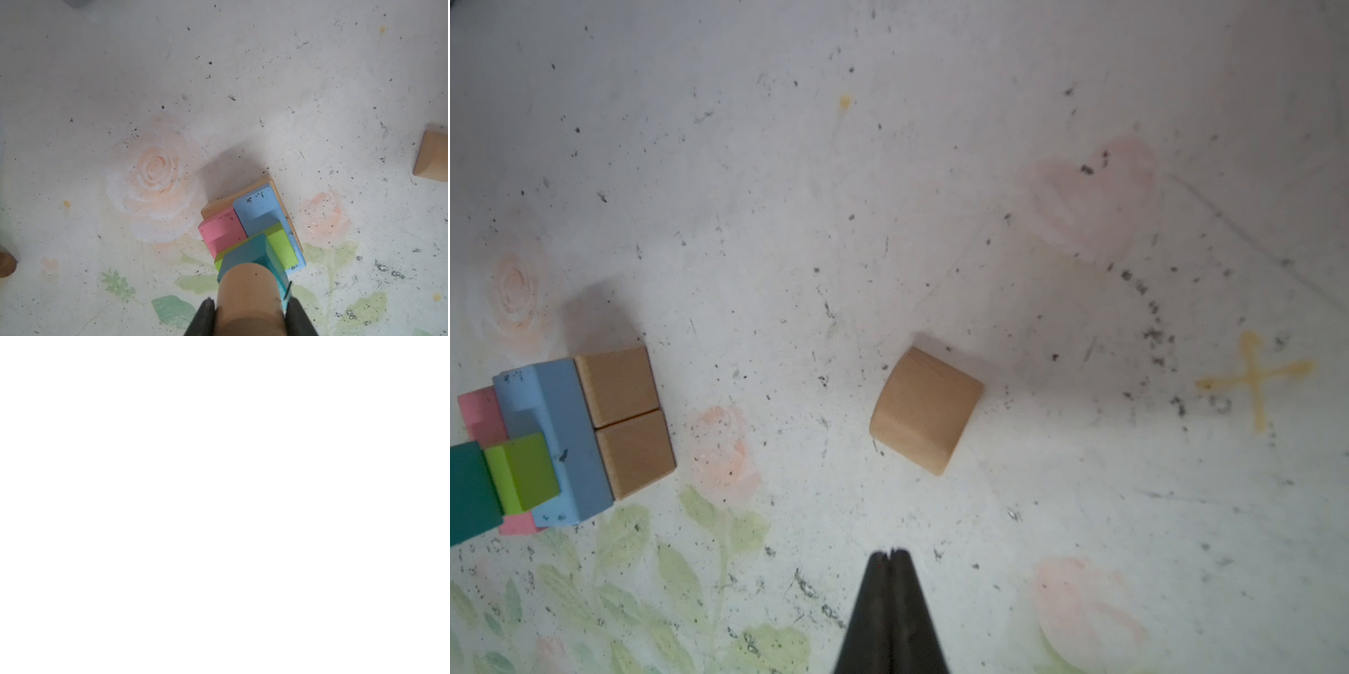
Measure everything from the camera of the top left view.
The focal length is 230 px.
Shift the hand to face the tan half-round block at (x=443, y=156): how much over and up or down? [cm]
Answer:
right by 14.9 cm and up by 2.9 cm
